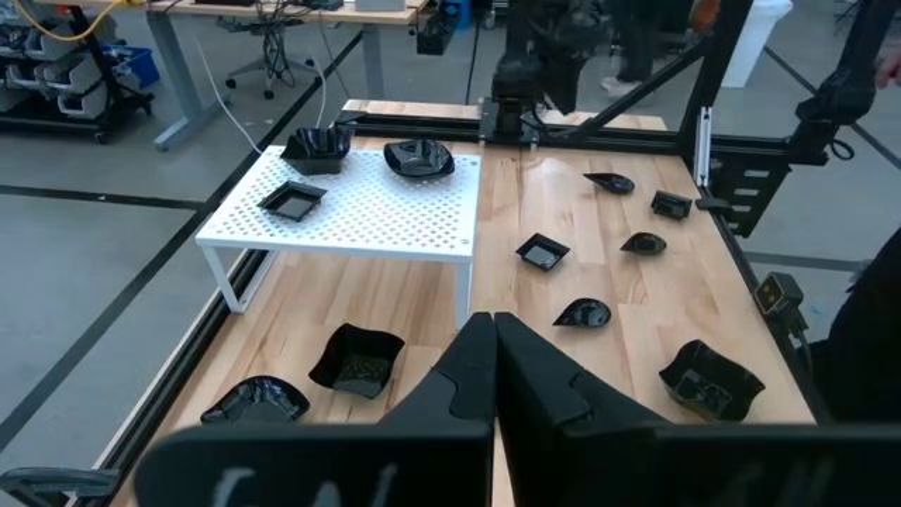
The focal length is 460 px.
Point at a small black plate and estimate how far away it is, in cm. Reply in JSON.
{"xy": [542, 252], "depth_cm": 69.9}
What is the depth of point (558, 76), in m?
0.66
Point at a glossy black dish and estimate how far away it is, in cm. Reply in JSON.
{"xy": [352, 371], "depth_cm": 52.5}
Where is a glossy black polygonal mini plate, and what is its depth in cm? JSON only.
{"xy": [714, 387], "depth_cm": 50.3}
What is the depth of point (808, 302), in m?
1.82
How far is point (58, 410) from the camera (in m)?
1.40
